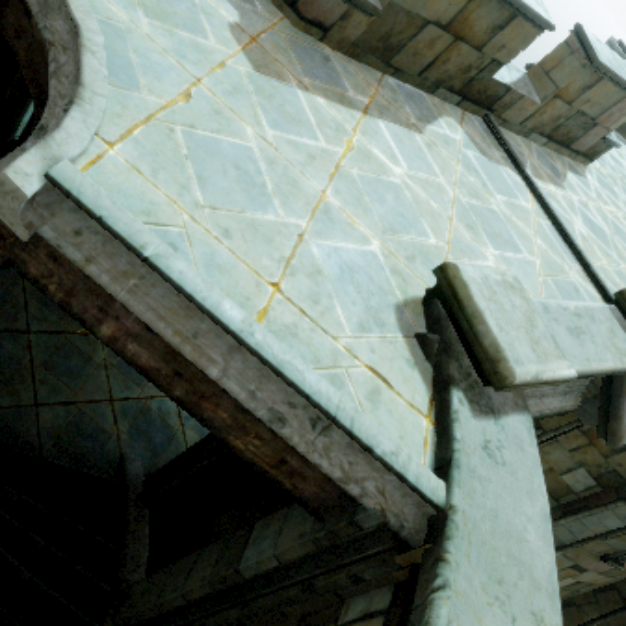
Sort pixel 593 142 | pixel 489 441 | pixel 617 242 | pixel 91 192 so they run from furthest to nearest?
pixel 593 142 → pixel 617 242 → pixel 489 441 → pixel 91 192

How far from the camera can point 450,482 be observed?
3443 mm

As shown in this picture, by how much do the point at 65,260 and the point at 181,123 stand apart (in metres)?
1.30

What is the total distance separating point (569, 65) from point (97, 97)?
7.30 metres

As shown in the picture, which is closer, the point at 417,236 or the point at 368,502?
the point at 368,502

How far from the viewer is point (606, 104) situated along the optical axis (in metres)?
9.13

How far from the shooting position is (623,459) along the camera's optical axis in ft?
35.7

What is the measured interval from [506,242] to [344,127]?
2.17 metres

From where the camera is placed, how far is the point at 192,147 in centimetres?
361

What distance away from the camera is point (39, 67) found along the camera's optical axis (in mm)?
3618

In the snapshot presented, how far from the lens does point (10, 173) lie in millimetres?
2528

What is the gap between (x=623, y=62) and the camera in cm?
904

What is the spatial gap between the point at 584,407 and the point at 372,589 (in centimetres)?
449

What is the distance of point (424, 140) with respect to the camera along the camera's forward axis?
634cm

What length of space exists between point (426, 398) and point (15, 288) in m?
5.64

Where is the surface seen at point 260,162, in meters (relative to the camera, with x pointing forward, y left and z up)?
(4.04, 0.37, 1.07)

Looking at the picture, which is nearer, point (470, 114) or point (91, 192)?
point (91, 192)

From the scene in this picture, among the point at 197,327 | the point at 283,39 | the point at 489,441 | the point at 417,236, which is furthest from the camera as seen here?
the point at 283,39

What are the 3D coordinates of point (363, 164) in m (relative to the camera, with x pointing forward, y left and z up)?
(5.06, -0.42, 1.31)

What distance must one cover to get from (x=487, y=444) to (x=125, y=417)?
501 cm

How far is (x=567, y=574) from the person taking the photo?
519 inches

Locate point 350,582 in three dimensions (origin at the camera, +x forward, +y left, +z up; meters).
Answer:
(3.42, -0.17, -1.38)

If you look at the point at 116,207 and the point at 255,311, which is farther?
the point at 255,311
